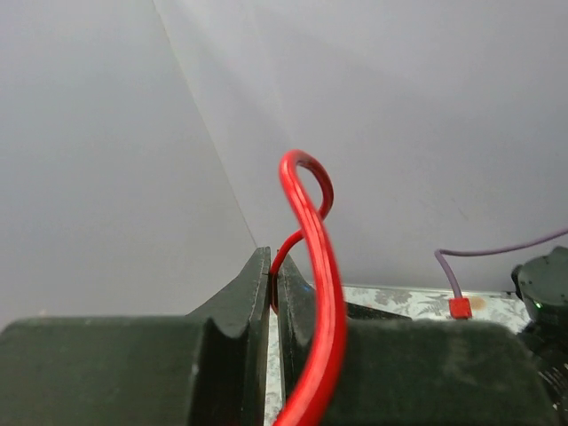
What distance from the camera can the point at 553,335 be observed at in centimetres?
33.4

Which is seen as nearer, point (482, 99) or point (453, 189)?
point (482, 99)

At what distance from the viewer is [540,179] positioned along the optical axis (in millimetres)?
643

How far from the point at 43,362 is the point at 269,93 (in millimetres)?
824

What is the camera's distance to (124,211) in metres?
0.741

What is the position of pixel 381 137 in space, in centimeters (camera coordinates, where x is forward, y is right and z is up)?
(73.6, 22.1, 16.8)

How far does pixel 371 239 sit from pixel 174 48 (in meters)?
0.686

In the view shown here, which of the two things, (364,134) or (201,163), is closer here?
(364,134)

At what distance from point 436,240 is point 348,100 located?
0.381 m

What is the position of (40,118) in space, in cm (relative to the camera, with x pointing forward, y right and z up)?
(61.4, -42.3, 17.5)

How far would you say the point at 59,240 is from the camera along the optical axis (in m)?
0.633

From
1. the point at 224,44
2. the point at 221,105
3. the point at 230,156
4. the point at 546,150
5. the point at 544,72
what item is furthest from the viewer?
the point at 230,156

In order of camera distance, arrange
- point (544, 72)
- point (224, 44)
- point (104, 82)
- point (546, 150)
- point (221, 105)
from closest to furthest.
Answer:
point (544, 72)
point (546, 150)
point (104, 82)
point (224, 44)
point (221, 105)

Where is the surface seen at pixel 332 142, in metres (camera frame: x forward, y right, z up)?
(0.795, 0.126, 0.168)

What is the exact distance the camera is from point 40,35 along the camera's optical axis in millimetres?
620

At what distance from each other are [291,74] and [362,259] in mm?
506

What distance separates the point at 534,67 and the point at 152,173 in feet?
2.491

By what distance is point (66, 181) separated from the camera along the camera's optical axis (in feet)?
2.118

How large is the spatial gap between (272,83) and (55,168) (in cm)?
47.2

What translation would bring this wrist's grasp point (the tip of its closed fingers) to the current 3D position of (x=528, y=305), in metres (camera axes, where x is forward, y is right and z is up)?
(0.180, 0.242, -0.068)

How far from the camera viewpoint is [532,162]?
634 millimetres

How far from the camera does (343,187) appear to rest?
2.783ft

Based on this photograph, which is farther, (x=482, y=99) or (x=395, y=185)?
(x=395, y=185)

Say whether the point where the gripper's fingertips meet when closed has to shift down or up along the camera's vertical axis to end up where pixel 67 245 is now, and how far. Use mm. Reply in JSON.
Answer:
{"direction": "down", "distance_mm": 36}

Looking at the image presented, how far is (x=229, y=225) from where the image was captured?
1.007 metres

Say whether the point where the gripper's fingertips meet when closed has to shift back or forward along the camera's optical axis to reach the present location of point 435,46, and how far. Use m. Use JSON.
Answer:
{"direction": "forward", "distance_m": 0.452}

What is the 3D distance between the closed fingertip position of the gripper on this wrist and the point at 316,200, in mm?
770
